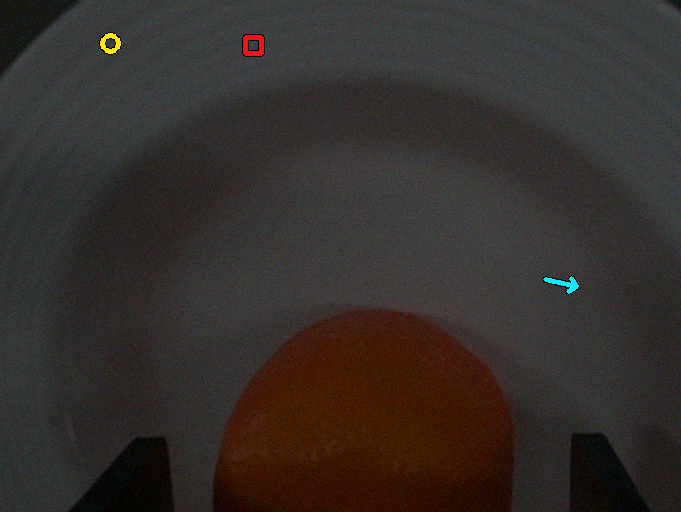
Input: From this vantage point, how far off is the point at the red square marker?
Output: About 14.3 centimetres
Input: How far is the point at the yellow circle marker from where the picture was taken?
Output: About 14.7 centimetres
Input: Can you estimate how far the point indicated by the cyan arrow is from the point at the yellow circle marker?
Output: About 11.6 centimetres
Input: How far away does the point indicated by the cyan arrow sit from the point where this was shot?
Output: About 15.6 centimetres
